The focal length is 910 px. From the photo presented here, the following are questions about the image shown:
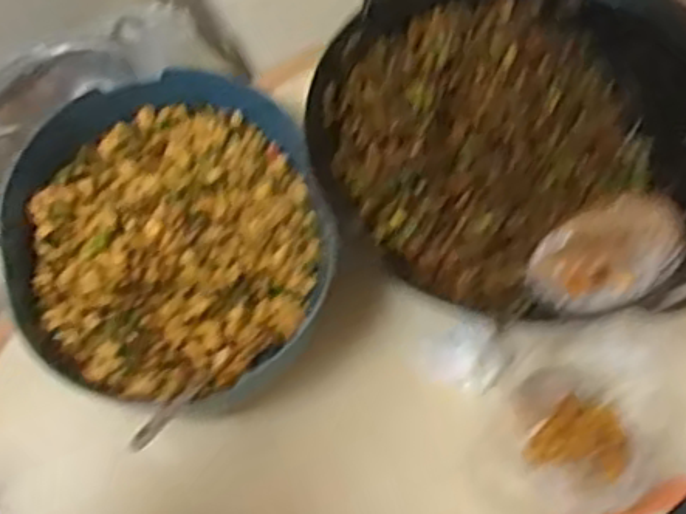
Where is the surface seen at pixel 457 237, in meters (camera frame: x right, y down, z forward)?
(0.097, -0.016, 0.766)

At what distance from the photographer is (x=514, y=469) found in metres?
0.690

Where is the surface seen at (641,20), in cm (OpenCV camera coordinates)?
(26.1, -20.6, 78.8)

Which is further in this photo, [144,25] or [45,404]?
[144,25]

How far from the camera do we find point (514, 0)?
2.613ft

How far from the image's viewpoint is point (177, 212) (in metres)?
0.738

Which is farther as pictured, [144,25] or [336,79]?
[144,25]

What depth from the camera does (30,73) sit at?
3.993 ft

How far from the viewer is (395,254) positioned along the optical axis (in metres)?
0.744

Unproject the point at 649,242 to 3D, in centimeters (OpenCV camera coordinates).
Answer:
(22.7, -1.1, 66.8)

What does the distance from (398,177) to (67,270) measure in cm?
28.0

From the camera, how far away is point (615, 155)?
0.823m

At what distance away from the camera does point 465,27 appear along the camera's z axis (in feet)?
2.627

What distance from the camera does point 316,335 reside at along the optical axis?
28.96 inches

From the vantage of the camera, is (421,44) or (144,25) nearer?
(421,44)

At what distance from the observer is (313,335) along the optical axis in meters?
0.736

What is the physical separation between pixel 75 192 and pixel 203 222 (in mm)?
109

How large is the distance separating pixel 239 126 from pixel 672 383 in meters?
0.420

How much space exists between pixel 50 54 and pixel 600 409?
862mm

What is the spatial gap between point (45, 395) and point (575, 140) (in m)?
0.519

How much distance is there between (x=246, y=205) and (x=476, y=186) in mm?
202
